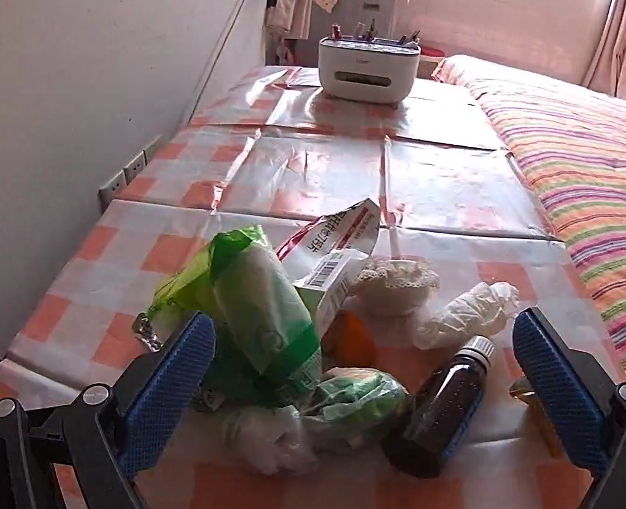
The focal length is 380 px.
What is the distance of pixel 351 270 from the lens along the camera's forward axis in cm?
28.1

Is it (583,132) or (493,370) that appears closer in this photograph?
(493,370)

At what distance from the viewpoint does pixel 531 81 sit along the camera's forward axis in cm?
104.0

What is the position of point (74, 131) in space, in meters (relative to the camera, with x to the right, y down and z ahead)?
(-0.427, -0.198, 0.544)

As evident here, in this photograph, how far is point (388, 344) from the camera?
0.30 meters

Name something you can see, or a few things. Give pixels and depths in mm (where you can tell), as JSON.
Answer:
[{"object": "green plastic bag", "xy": [262, 319], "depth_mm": 194}, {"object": "torn printed carton", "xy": [330, 258], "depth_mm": 287}, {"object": "white organiser box", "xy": [370, 64], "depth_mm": 654}, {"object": "small clear-and-green wrapper", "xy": [355, 402]}, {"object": "crumpled white tissue", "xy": [468, 316], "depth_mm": 270}, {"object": "dark brown bottle", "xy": [440, 408], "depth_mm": 207}]

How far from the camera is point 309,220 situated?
0.42m

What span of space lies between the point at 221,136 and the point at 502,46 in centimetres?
251.0

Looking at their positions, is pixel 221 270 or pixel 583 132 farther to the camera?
pixel 583 132

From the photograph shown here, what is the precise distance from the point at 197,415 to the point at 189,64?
0.93 metres

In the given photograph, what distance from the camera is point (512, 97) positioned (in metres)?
0.87

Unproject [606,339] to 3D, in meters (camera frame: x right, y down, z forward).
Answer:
(0.280, 0.094, 0.281)

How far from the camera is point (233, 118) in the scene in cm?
64.0

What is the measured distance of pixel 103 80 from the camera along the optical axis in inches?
22.91

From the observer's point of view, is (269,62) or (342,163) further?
(269,62)

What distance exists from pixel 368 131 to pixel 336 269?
1.355ft

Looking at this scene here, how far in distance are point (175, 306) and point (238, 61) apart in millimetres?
1232

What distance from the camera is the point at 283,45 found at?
66.73 inches
